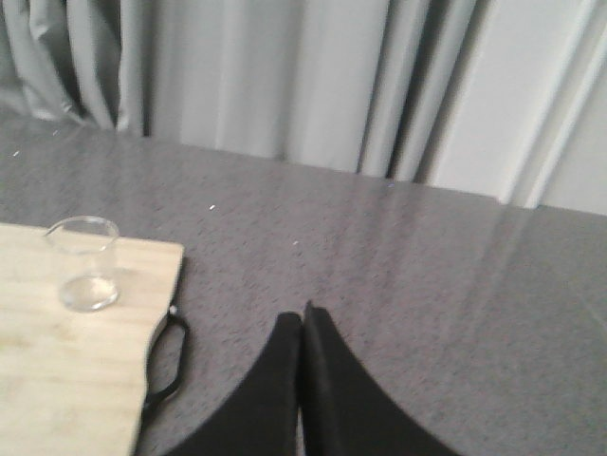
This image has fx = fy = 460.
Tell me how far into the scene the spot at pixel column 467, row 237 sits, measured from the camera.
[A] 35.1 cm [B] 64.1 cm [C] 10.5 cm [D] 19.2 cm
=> [B]
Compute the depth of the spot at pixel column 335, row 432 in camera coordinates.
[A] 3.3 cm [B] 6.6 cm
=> [B]
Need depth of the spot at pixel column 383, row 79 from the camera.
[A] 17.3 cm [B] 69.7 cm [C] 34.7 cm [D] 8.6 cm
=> [B]
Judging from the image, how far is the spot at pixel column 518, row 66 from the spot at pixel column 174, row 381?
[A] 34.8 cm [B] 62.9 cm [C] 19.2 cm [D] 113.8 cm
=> [B]
